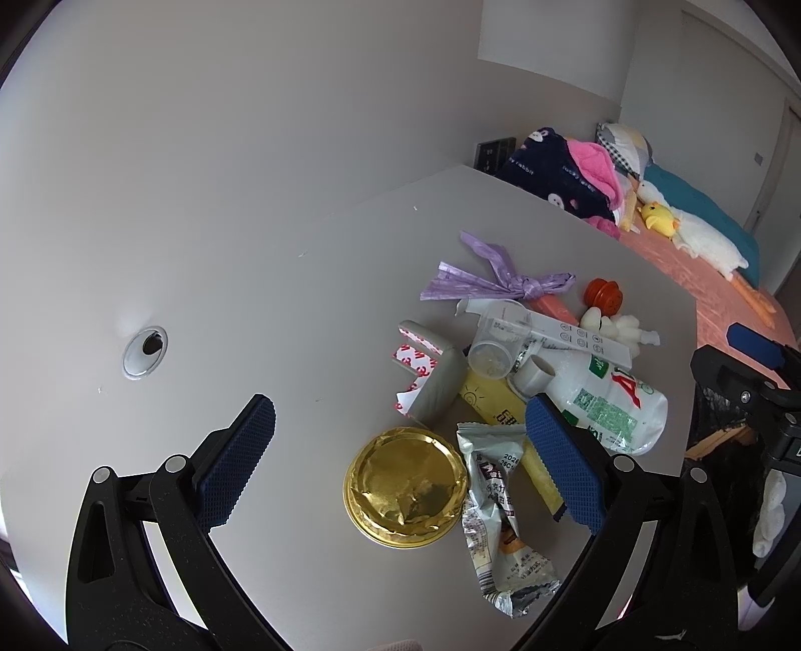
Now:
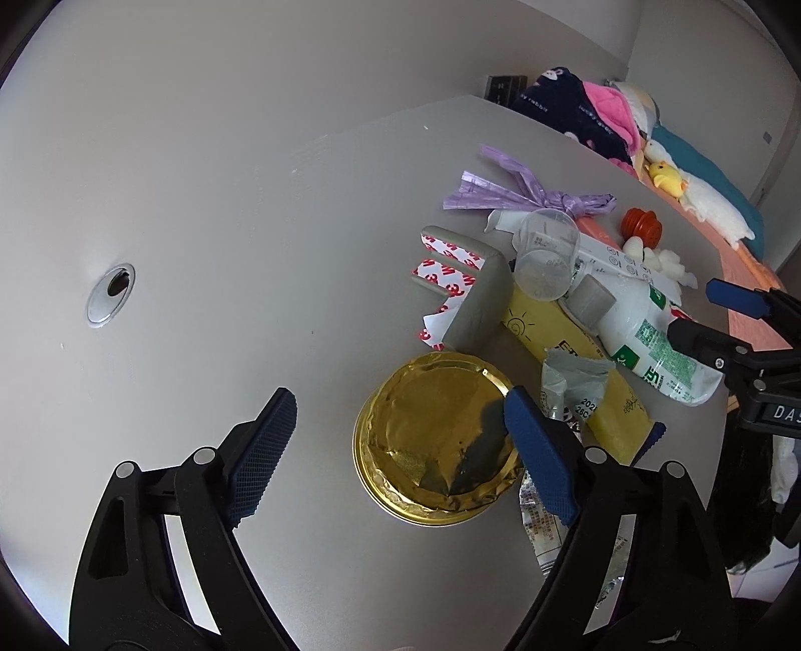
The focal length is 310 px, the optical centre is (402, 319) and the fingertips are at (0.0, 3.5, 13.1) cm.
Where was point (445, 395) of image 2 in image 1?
[405, 457]
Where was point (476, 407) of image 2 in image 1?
[427, 465]
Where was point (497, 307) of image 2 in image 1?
[450, 388]
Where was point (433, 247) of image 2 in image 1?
[408, 336]
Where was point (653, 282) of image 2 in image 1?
[602, 351]
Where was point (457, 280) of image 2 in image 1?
[425, 363]
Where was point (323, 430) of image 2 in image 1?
[319, 477]
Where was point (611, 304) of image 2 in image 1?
[550, 378]
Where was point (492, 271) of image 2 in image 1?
[447, 361]
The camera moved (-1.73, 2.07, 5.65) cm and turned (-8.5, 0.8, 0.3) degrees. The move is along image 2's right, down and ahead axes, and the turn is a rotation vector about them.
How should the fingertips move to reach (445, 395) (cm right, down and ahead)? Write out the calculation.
In image 1: (405, 457)
Lens distortion: small
Without the rotation = (405, 457) rotated by (8.5, -0.8, -0.3) degrees = (401, 405)
Disparity in x = 401 − 445 = -44 px
Pixels from centre = 401 − 402 = -1 px
Depth = (focal length × move right − pixels from centre × move ahead) ÷ disparity = (310 × (-1.73) − (-1) × 5.65) ÷ (-44) = (-536.3 − (-5.65)) ÷ (-44) = -530.65 ÷ (-44) = 12.1 cm
Right of the camera = (x − centre x) × depth ÷ focal length = (445 − 402) × 12.1 ÷ 310 = 1.7 cm
Down from the camera = (y − centre y) × depth ÷ focal length = (395 − 319) × 12.1 ÷ 310 = 3.0 cm
From the fingertips = (right, down, depth) − fingertips = (1.7, 3.0, 12.1) − (0.0, 3.5, 13.1) = (1.7, -0.5, -1.0) cm
Between the fingers? yes
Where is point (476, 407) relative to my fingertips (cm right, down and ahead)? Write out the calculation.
In image 1: (427, 465)
Lens distortion: small
Without the rotation = (427, 465) rotated by (8.5, -0.8, -0.3) degrees = (422, 412)
Disparity in x = 422 − 476 = -54 px
Pixels from centre = 422 − 402 = 20 px
Depth = (focal length × move right − pixels from centre × move ahead) ÷ disparity = (310 × (-1.73) − 20 × 5.65) ÷ (-54) = (-536.3 − 113) ÷ (-54) = -649.3 ÷ (-54) = 12.0 cm
Right of the camera ≈ 3.0 cm
Down from the camera ≈ 3.6 cm
From the fingertips = (right, down, depth) − fingertips = (3.0, 3.6, 12.0) − (0.0, 3.5, 13.1) = (3.0, 0.1, -1.1) cm
Between the fingers? maybe
